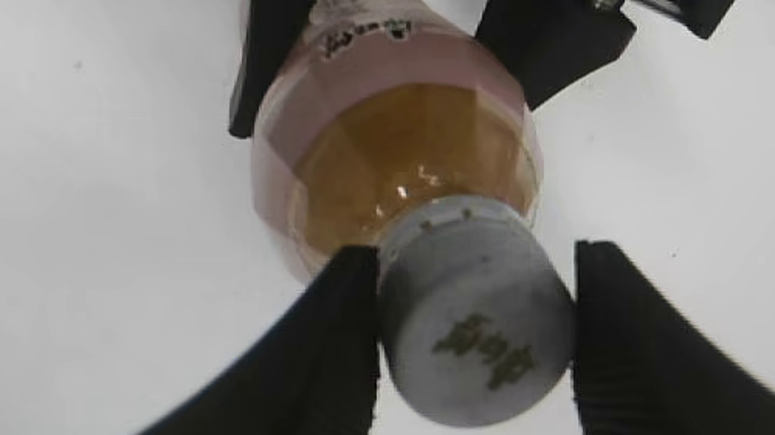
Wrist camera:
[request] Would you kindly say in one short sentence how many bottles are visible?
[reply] There is one bottle.
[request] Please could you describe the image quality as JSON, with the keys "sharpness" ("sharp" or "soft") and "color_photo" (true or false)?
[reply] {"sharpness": "soft", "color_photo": true}
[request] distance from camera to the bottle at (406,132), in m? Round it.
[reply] 0.13 m
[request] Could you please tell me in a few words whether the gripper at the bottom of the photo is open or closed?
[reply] Partly open, around an object
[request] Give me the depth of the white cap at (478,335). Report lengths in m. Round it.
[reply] 0.11 m
